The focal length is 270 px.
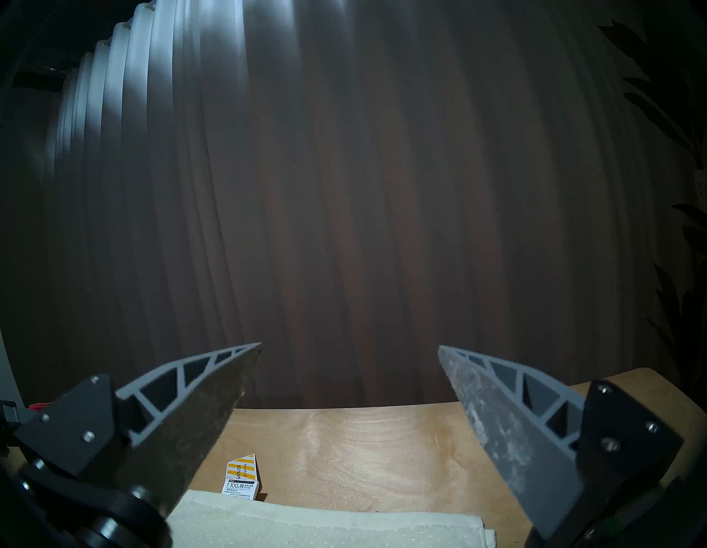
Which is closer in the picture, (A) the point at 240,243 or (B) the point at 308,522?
(B) the point at 308,522

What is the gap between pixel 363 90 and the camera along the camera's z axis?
2.833 ft

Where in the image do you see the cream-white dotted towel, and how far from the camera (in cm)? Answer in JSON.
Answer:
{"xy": [321, 524], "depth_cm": 21.5}

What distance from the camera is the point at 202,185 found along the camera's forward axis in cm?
106.3

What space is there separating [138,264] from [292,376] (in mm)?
937

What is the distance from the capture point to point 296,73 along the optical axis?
925 millimetres

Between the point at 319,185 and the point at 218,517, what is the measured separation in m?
0.912

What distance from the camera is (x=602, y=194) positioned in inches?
27.63

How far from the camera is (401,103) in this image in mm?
835

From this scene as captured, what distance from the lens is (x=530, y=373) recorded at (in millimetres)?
72

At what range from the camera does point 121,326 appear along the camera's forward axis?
4.226ft

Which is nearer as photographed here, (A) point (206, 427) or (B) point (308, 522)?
(A) point (206, 427)

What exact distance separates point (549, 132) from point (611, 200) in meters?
0.292

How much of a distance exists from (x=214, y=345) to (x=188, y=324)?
0.164 metres

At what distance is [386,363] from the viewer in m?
0.954

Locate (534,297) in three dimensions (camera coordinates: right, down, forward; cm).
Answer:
(58.4, 7.9, 79.4)

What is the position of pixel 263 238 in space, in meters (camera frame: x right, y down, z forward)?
(-0.334, -0.131, 1.025)

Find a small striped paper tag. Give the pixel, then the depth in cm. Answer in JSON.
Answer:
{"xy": [243, 474], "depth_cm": 29.5}

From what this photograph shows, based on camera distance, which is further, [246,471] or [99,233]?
[99,233]
